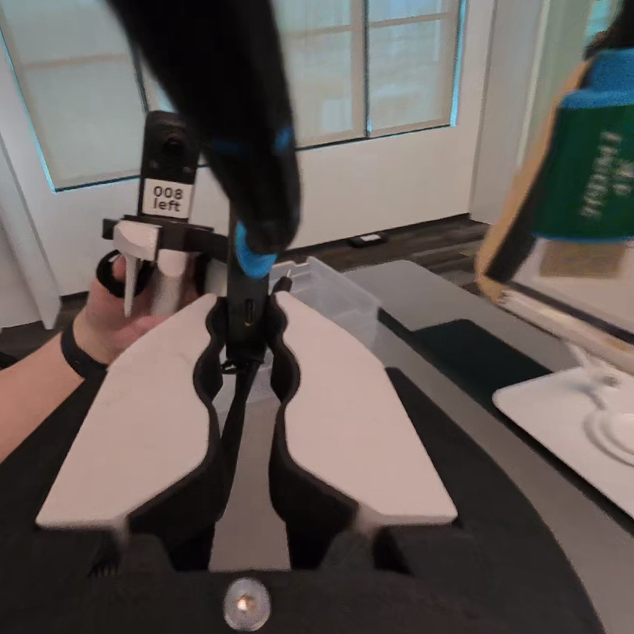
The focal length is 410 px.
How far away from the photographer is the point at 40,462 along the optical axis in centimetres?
6.5

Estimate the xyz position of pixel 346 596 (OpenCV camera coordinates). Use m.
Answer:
(0.003, 0.035, 0.051)

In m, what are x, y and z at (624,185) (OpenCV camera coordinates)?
(0.110, -0.049, 0.173)

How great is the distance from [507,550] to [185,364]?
0.069 meters

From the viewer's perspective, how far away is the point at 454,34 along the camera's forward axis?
3.109m

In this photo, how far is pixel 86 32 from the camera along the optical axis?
221.1cm

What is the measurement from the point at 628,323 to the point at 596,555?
180mm

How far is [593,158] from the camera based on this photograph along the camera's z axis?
172mm

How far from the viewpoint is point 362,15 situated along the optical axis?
2804 millimetres

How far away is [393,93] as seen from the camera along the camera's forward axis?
10.172 ft

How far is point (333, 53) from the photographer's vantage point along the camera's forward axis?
281.9 cm

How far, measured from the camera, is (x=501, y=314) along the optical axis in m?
0.692

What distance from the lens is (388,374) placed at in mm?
97

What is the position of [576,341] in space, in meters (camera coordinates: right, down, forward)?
(0.205, 0.021, 0.372)
